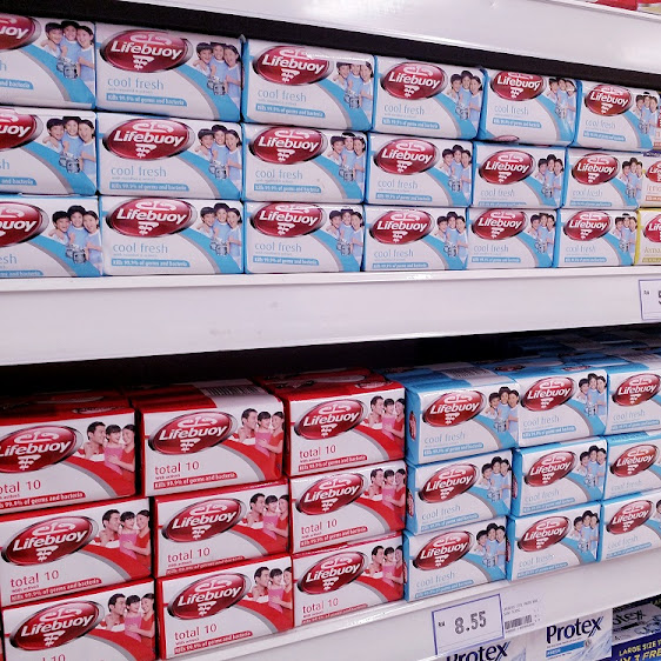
gripper aperture needed for the lifebuoy soap package at 209,436? Tell me briefly. -> Maybe 3.7 inches.
how big is the red and pink packaging at 220,527 lengthwise
Tell me briefly. -> 3.6 inches.
How far does the blue and white packaging at 168,73 extend at its longest? Tell me briefly. -> Looks like 3.6 inches.
How far away does the red and pink packaging at 220,527 sit from the point where this was shot? Tell me briefly. -> 29.4 inches from the camera.
